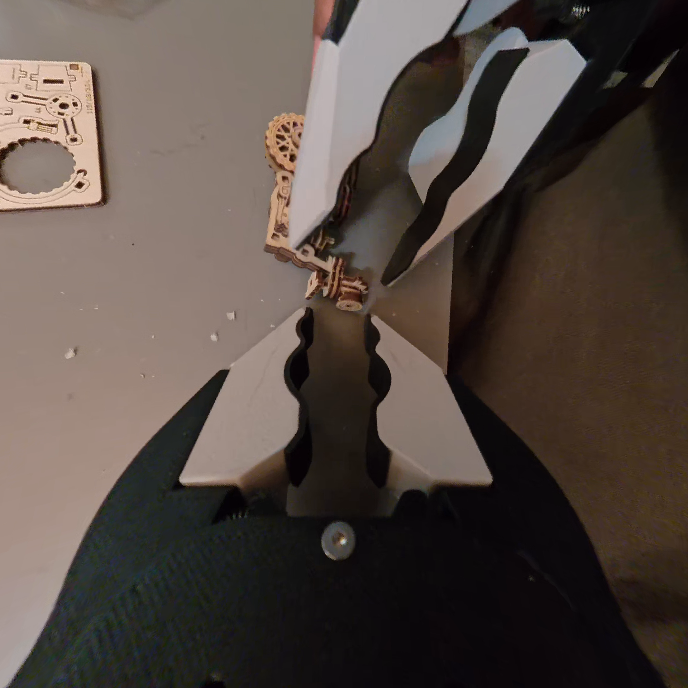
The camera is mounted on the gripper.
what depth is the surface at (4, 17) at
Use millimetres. The surface at (4, 17) sits about 160 mm away.
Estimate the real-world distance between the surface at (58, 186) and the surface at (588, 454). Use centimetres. About 28.1 cm, straight-line.
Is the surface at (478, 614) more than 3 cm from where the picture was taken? Yes.
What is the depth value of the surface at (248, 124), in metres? 0.175 m, roughly.
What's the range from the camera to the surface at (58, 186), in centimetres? About 14.5 cm.
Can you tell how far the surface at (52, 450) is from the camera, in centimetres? 12.0 cm or so.
